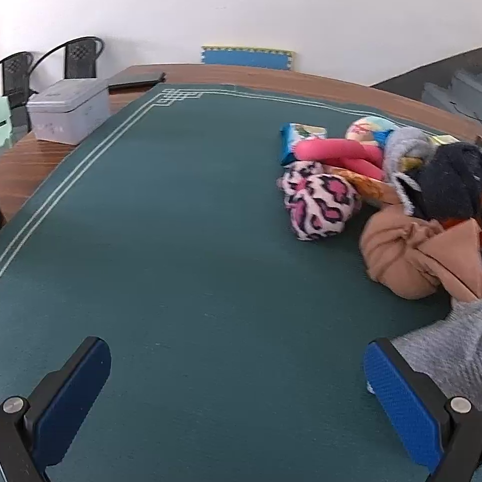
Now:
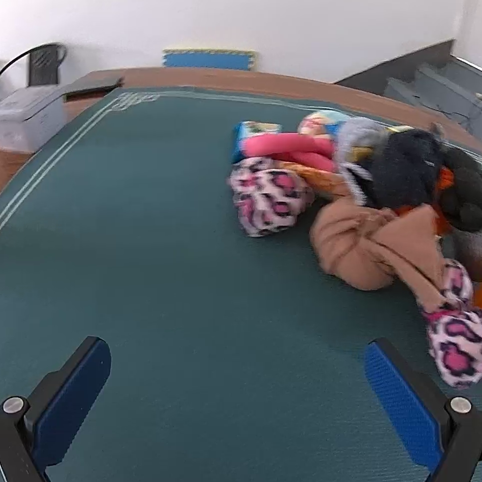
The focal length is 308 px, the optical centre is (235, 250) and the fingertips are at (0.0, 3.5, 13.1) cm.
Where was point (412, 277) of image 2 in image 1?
[456, 289]
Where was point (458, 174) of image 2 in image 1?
out of view
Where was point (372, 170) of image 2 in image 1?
[421, 181]
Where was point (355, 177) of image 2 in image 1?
[404, 187]
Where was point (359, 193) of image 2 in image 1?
[407, 203]
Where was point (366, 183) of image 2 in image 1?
[415, 194]
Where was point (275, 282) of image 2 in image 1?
[322, 286]
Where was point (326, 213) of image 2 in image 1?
[375, 220]
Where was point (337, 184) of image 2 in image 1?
[386, 192]
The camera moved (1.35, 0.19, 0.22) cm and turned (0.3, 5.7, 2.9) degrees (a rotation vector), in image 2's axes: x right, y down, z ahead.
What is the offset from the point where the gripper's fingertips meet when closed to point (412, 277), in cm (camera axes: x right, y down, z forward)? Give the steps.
Same point in image 1: (456, 289)
Lens distortion: too large to triangulate
Depth by eye: about 15.8 cm
Right of the camera: about 10.3 cm
Down from the camera: about 1.6 cm
Offset = (right, down, depth) - fingertips = (10.3, 1.6, 15.8) - (0.0, 3.5, 13.1) = (10.3, -1.9, 2.7) cm
Between the fingers? no
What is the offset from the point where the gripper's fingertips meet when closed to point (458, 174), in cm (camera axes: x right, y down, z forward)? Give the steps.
Same point in image 1: out of view, so can't triangulate
Depth by eye: about 15.6 cm
Right of the camera: about 14.4 cm
Down from the camera: about -4.9 cm
Offset = (right, down, depth) - fingertips = (14.4, -4.9, 15.6) - (0.0, 3.5, 13.1) = (14.4, -8.4, 2.5) cm
Between the fingers? no
